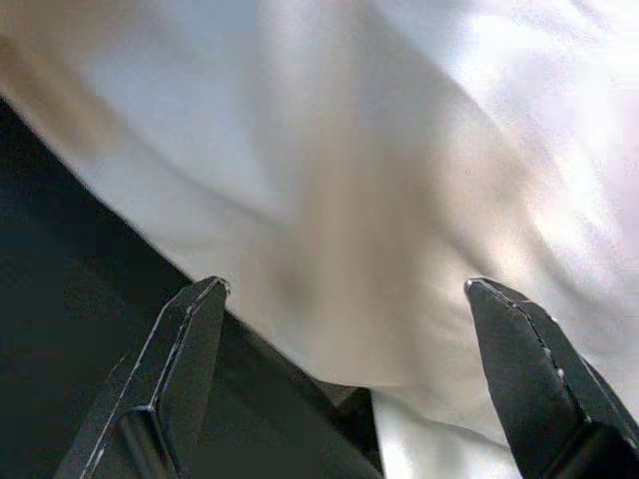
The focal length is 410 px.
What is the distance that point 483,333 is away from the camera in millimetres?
101

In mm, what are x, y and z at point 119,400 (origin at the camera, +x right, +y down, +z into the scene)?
(-33, 26, 66)

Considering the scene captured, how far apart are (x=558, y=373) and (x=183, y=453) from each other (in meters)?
0.068

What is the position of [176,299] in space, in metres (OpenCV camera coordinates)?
(-0.032, 0.014, 0.090)

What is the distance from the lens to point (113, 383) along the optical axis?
2.69 inches

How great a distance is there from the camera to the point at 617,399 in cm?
6.8

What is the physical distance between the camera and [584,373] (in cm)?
7.1

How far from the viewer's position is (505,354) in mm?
89

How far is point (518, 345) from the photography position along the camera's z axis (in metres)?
0.084

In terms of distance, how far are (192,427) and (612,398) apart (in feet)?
0.245

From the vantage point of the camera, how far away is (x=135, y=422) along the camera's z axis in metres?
0.065

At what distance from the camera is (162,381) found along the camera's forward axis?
69 millimetres

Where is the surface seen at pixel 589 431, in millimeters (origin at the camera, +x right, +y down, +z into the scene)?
(43, 31, 65)

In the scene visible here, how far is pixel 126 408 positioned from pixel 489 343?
7.9 cm

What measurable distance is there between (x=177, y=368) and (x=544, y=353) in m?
0.067

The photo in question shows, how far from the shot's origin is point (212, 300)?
97 millimetres
